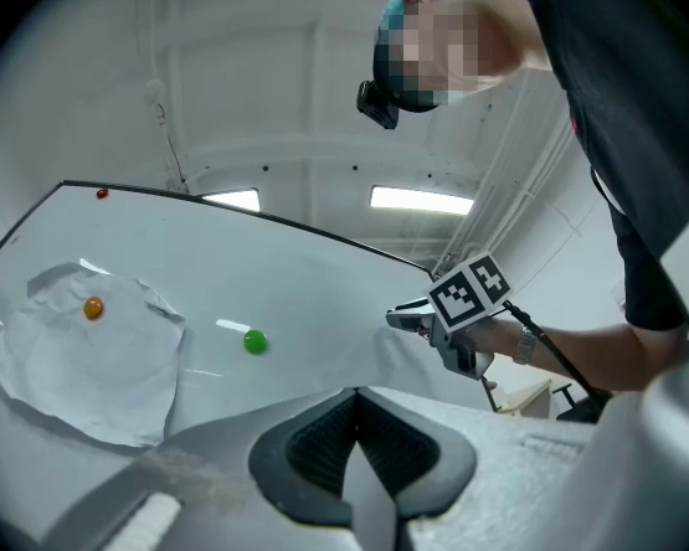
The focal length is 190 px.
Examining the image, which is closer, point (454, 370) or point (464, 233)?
point (454, 370)

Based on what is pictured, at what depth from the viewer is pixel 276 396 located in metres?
0.194

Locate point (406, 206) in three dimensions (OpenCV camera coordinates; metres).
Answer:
(0.595, -0.677, 1.728)

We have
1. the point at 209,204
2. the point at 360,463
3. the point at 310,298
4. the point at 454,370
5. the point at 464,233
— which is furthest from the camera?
the point at 464,233

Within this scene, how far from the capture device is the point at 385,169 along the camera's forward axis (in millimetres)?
2137

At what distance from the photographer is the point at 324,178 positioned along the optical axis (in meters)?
2.132

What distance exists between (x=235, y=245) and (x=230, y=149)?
214.8 centimetres

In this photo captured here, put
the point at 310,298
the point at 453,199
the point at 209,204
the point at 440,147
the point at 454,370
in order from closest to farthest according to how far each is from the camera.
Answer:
the point at 454,370 → the point at 310,298 → the point at 209,204 → the point at 453,199 → the point at 440,147

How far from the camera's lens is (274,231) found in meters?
0.409

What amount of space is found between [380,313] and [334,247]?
0.673 feet

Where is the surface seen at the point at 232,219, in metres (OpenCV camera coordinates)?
(-0.240, -0.125, 0.369)

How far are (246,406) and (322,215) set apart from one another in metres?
2.503

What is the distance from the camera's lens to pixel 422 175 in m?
2.222

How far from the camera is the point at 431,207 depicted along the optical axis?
5.804 ft

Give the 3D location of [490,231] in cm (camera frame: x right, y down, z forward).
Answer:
(228.8, -74.5, 247.7)

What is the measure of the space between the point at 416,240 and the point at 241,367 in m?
3.081

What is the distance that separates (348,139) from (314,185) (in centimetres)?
65.3

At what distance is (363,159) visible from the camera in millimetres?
2027

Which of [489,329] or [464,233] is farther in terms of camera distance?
[464,233]

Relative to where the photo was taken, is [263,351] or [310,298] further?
[310,298]

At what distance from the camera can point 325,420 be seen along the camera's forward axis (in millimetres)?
68

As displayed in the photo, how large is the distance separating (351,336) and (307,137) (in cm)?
220.2

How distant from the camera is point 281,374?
0.217m
